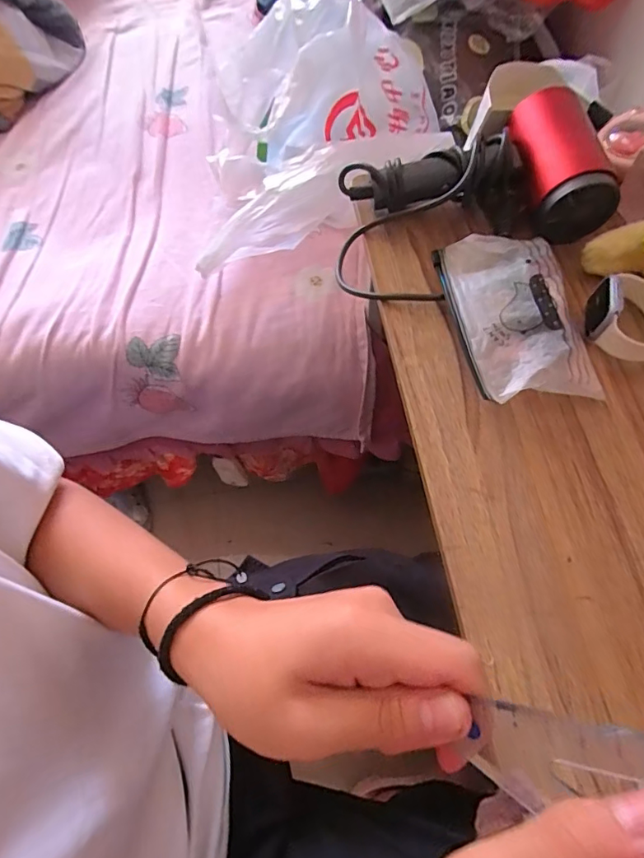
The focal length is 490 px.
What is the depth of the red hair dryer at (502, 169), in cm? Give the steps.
Endpoints: (349, 198), (583, 108)
Real span: about 23.5 cm
Span in pixels = sqrt((583 - 349)^2 + (198 - 108)^2) = 251 px
Depth = focal length * real span / span in pixels = 490 * 23.5 / 251 = 45.9 cm
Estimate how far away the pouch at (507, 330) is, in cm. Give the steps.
Endpoints: (434, 254), (603, 399)
Real span: about 18.4 cm
Span in pixels = sqrt((603 - 434)^2 + (399 - 254)^2) = 223 px
Depth = focal length * real span / span in pixels = 490 * 18.4 / 223 = 40.4 cm
